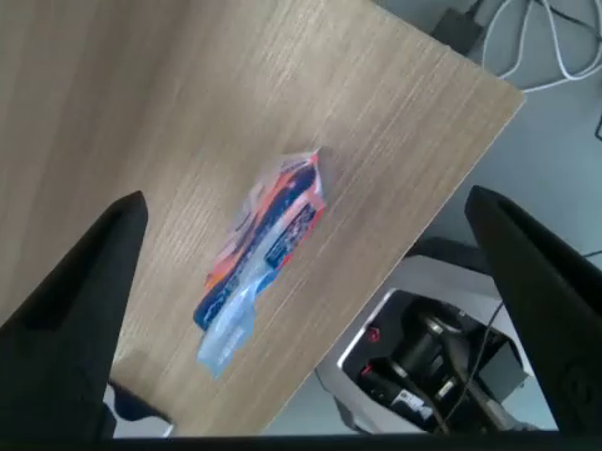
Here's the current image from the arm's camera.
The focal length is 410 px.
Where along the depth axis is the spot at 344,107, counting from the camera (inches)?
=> 14.1 inches
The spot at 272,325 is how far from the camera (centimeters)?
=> 42.8 centimeters
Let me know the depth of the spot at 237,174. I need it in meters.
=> 0.391 meters
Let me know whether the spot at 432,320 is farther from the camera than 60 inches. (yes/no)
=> No
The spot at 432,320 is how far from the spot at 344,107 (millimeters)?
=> 733 millimeters
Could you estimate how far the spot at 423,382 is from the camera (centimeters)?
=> 100.3 centimeters
